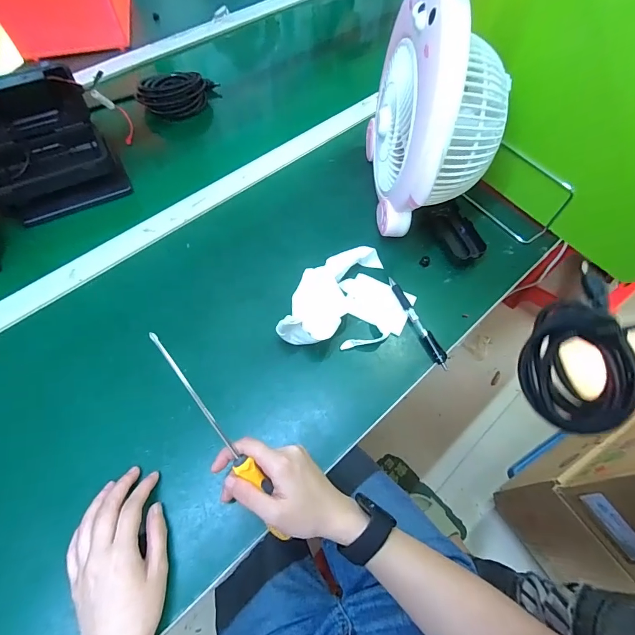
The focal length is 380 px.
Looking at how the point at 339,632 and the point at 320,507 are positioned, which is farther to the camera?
the point at 339,632

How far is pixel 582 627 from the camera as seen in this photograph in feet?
1.60

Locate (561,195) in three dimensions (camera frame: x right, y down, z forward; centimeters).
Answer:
(34.3, -17.1, 52.9)

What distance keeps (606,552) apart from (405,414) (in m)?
0.56

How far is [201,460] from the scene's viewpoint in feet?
1.35

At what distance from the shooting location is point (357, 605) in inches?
18.46

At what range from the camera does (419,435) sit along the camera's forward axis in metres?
1.11

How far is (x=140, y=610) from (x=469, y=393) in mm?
962

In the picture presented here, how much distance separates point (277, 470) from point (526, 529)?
0.74m

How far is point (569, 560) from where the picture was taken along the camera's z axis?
2.371 feet

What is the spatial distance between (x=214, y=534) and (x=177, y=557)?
42 mm

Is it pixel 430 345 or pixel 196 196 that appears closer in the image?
pixel 430 345

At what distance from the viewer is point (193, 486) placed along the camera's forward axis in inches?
15.77

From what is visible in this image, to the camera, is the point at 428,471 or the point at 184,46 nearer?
the point at 184,46

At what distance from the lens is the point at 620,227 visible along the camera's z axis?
497 mm

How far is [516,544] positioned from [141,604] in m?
0.96

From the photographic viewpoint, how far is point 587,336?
333mm

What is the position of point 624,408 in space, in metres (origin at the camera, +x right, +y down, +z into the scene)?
(0.254, 0.076, 0.312)

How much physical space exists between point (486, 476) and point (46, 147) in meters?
1.20

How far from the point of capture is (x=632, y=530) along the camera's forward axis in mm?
554

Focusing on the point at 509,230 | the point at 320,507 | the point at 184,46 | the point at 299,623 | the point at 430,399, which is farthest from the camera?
the point at 430,399

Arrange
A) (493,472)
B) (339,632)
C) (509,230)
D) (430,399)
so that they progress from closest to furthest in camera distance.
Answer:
(339,632) → (509,230) → (493,472) → (430,399)

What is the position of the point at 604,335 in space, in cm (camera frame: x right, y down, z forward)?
(24.5, 1.5, 32.2)
